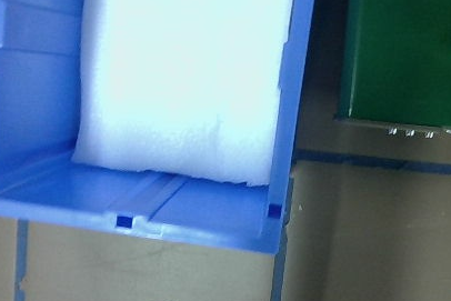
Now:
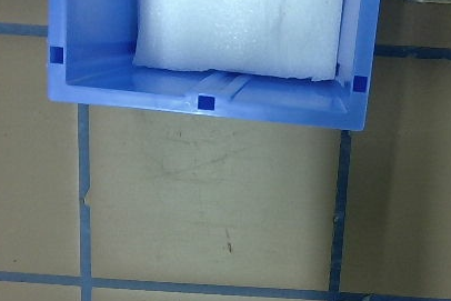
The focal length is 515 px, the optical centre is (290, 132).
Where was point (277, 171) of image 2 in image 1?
[212, 267]
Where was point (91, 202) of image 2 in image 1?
[26, 288]
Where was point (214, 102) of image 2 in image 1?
[132, 222]
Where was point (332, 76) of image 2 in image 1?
[266, 181]
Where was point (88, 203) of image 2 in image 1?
[23, 289]
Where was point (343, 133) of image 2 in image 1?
hidden
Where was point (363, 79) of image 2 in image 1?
[278, 207]
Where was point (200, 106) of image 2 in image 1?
[118, 224]
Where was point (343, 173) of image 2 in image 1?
[278, 272]
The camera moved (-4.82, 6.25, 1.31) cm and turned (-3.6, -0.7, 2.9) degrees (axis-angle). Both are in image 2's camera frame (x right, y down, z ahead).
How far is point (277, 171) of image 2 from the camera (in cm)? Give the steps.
In image 1: (212, 267)
Lens distortion: small
Without the rotation = (212, 267) rotated by (3.6, 0.7, -2.9) degrees = (226, 236)
Disparity in y = 236 - 171 = 65 px
Pixels from centre = 236 - 132 = 104 px
Depth = (focal length · move down - pixels from centre · move ahead) / disparity = (515 · 6.25 - 104 · 1.31) / 65 = (3218.75 - 136.24) / 65 = 3082.51 / 65 = 47.4 cm
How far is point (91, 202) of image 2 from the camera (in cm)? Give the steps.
In image 1: (26, 288)
Lens distortion: small
Without the rotation = (26, 288) rotated by (3.6, 0.7, -2.9) degrees = (46, 265)
Disparity in y = 265 - 202 = 63 px
Pixels from centre = 265 - 132 = 133 px
Depth = (focal length · move down - pixels from centre · move ahead) / disparity = (515 · 6.25 - 133 · 1.31) / 63 = (3218.75 - 174.23) / 63 = 3044.52 / 63 = 48.3 cm
